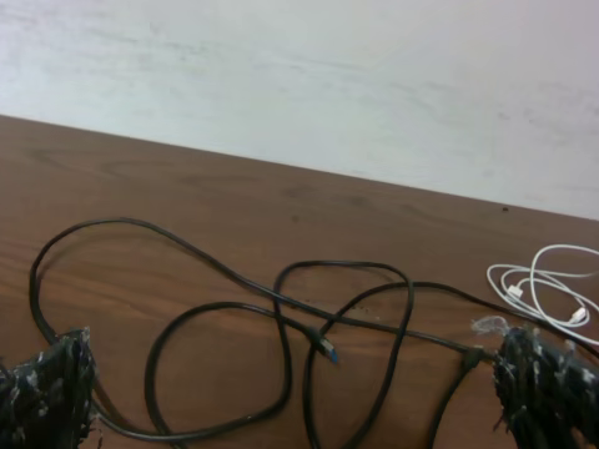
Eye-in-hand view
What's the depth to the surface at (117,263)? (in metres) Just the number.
0.357
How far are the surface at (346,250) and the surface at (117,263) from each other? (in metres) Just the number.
0.231
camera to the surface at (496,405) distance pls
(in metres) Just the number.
0.303
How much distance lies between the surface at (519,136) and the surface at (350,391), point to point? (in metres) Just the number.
0.464
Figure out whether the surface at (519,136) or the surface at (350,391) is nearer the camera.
surface at (350,391)
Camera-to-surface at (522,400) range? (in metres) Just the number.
0.086
